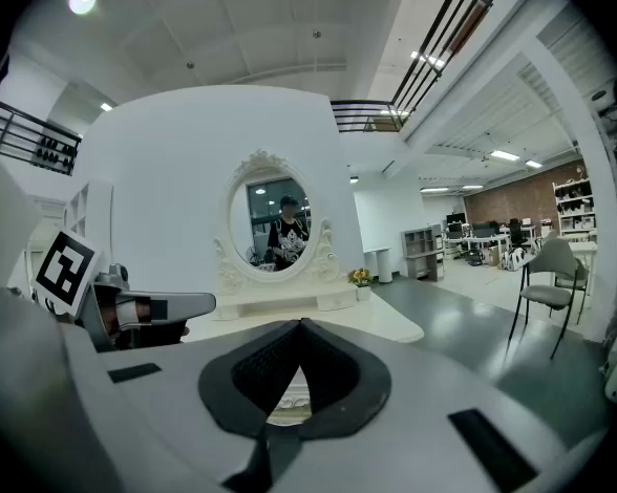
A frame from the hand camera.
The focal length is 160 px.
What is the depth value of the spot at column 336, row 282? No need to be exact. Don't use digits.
seventy-seven centimetres

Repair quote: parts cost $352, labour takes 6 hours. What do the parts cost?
$352

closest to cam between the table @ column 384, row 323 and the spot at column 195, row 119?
the table @ column 384, row 323

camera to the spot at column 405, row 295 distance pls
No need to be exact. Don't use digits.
two hundred forty-two centimetres

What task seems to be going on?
Handling something at a dressing table

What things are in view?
An ornate white mirror, a white tabletop, a small potted plant with yellow flowers, grippers, a black-and-white marker, chairs, desks and shelves are in view.

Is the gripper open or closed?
Its tips look closed

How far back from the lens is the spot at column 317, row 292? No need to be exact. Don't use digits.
sixty-seven centimetres

